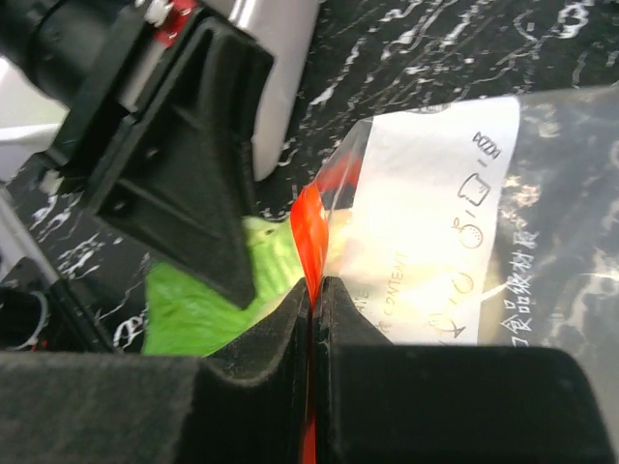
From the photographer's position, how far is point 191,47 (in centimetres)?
16.0

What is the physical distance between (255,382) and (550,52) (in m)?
0.43

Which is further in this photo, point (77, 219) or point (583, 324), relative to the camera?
point (77, 219)

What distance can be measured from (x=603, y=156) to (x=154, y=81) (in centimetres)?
32.5

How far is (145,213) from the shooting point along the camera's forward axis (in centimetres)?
19.6

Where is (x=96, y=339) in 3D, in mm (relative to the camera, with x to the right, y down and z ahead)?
(-227, 115, 461)

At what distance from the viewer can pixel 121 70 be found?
6.42 inches

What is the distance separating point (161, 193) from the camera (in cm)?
19.0

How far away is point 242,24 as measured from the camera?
325 mm

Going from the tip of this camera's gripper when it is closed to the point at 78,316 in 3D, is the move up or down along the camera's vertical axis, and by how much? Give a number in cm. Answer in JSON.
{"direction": "down", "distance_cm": 7.6}

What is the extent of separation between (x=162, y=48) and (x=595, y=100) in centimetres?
34.3

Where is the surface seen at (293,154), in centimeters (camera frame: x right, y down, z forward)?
(-1.6, -8.2, 44.8)

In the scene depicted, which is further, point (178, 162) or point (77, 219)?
point (77, 219)

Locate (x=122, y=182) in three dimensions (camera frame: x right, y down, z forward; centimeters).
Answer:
(-7.8, -2.1, 18.1)

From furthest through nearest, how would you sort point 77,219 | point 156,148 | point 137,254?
point 77,219
point 137,254
point 156,148

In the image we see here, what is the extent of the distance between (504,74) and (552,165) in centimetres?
11.1

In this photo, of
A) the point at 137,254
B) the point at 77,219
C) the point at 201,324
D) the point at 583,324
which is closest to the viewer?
the point at 201,324

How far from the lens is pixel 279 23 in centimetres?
40.0

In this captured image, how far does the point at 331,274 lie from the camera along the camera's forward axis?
0.14m

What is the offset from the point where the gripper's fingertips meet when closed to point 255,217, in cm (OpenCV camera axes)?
(-2.8, -2.6, 5.6)

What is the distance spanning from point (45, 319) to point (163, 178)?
1.277 ft

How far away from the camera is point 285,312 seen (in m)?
0.11

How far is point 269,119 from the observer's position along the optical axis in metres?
0.41

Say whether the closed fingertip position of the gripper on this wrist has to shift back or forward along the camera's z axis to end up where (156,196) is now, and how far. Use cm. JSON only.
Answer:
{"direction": "forward", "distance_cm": 3.8}

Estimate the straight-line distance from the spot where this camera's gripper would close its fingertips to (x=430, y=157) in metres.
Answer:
0.07

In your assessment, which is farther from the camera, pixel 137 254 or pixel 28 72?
pixel 137 254

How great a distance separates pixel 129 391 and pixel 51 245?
610 mm
